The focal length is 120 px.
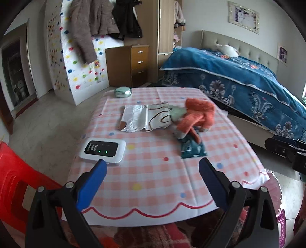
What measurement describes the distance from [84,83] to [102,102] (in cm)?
112.3

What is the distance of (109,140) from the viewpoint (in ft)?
0.753

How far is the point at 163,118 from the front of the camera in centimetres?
28.3

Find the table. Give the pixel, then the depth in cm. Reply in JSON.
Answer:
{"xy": [153, 171], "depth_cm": 19.8}

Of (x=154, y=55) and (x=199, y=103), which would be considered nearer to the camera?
(x=199, y=103)

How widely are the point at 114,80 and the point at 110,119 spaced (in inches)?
55.53

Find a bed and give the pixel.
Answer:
(248, 80)

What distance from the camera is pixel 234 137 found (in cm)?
26.3

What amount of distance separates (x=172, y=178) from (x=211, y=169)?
0.378 ft

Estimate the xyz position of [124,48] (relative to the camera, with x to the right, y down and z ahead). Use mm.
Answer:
(-326, -944, 1124)

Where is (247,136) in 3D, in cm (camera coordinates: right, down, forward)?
(65.6, 5.0, 61.8)

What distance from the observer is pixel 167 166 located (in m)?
0.208

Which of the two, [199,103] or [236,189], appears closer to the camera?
[236,189]

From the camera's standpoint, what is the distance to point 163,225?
0.134m

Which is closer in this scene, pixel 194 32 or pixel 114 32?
pixel 114 32

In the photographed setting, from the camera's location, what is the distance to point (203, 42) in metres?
1.705

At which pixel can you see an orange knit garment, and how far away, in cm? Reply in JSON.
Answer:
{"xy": [199, 114], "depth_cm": 25.2}

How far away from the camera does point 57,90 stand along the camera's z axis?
127.8 centimetres

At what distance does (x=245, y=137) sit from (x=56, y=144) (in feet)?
4.853

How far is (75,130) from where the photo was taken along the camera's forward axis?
892mm

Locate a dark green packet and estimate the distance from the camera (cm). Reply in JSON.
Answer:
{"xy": [193, 148], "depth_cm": 22.7}
